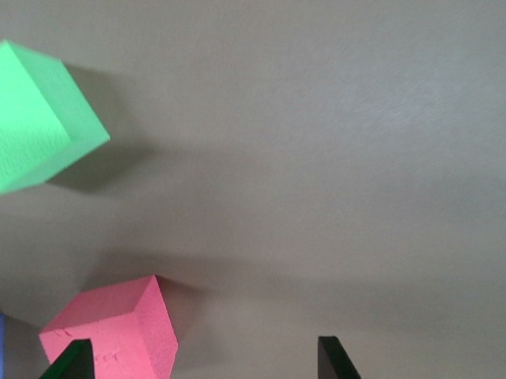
**If the robot turns its camera a little to the left, does the green block at <14, 116> move toward the middle of the view?**
Yes

**Panning a tight window horizontally from the green block at <14, 116> toward the pink block at <123, 316>: is that a pan to the right or left?**
Right

